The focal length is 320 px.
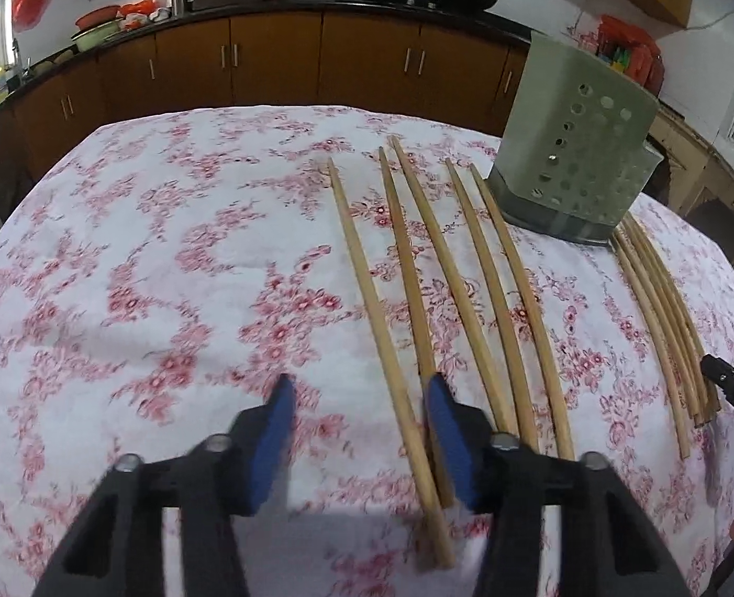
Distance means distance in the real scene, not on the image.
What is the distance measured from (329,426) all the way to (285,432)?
28 mm

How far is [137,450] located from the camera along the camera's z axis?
0.100m

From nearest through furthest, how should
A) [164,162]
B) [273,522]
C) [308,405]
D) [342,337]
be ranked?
[273,522]
[308,405]
[342,337]
[164,162]

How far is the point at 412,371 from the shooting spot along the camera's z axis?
143 mm

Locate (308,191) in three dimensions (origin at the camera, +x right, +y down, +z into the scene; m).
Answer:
(-0.041, -0.075, 0.215)

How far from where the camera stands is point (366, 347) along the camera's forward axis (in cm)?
14.8

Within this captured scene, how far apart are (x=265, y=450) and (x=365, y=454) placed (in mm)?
51

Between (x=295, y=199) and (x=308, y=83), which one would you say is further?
(x=308, y=83)

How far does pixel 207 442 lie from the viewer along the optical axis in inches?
2.88

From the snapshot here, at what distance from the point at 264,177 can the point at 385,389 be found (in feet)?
0.586

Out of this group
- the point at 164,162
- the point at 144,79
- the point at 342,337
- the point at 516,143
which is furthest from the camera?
the point at 144,79

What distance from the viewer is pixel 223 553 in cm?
4.0

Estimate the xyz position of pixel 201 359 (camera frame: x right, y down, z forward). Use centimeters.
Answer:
(-7.5, 2.8, 13.1)

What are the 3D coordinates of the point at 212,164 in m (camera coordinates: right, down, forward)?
(-0.128, -0.112, 0.230)

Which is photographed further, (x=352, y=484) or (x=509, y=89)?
(x=509, y=89)

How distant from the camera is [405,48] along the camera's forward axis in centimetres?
98.8

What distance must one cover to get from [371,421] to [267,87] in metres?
1.440

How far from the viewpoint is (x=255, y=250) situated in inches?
6.92

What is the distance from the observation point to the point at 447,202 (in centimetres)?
22.8

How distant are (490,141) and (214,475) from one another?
1.271 feet

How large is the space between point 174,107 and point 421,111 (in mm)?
1159

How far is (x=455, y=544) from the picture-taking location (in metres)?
0.096

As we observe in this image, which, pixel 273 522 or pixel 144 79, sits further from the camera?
pixel 144 79
